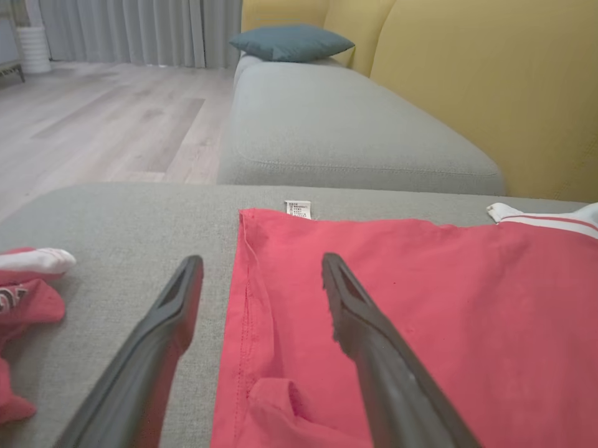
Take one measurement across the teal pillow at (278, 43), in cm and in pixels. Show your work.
True span ≈ 64.1 cm
Opposite edges: (230, 43), (353, 43)
Span in the image = 353 - 230 = 123 px
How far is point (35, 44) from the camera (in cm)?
246.9
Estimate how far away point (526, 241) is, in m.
0.270
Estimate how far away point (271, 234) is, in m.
0.283
